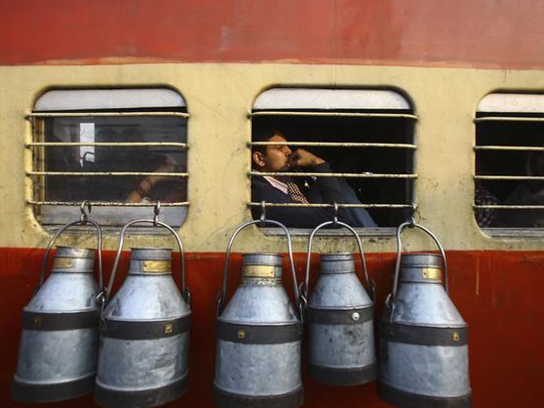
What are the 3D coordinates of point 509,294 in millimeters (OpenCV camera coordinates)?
(1147, 437, 1778)

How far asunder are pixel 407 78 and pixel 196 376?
5.72 feet

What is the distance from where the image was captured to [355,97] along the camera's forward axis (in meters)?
1.78

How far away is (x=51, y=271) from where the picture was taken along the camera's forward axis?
174cm

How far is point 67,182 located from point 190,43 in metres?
0.93

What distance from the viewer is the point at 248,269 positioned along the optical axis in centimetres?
157

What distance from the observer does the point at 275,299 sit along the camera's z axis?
1.54m

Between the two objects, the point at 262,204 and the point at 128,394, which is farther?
the point at 262,204

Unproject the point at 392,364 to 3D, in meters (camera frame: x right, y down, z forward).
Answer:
(0.50, 0.67, 1.54)

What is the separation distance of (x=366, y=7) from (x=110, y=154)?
1429 millimetres

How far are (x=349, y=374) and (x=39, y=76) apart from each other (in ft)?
6.41

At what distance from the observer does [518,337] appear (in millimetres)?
1789

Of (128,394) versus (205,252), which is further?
(205,252)

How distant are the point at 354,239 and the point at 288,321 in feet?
1.72

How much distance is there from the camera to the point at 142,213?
186 centimetres

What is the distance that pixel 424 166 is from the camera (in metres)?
1.77

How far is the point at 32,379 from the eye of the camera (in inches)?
59.6

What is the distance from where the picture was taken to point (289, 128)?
2.92 m

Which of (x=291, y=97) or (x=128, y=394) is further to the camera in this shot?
(x=291, y=97)

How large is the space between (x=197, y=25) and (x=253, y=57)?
0.31 metres

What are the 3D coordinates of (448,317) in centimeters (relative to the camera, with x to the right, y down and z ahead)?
(73, 47, 153)
